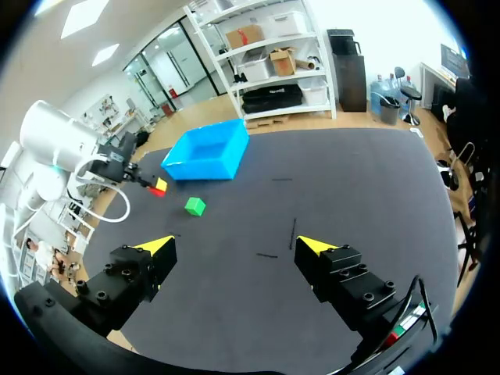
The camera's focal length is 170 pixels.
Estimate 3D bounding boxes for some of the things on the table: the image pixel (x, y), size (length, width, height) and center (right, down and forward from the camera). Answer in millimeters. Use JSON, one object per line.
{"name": "green cube", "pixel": [195, 206], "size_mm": [35, 34, 28], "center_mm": [-122, 48, 364]}

